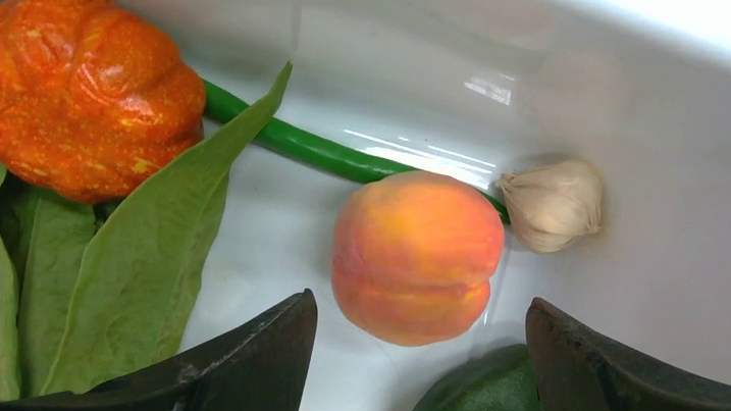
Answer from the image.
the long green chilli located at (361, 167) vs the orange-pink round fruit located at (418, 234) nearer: the orange-pink round fruit
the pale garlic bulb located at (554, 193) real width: 4 cm
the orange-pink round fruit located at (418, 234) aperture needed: 7 cm
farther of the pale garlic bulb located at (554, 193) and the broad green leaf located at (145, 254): the pale garlic bulb
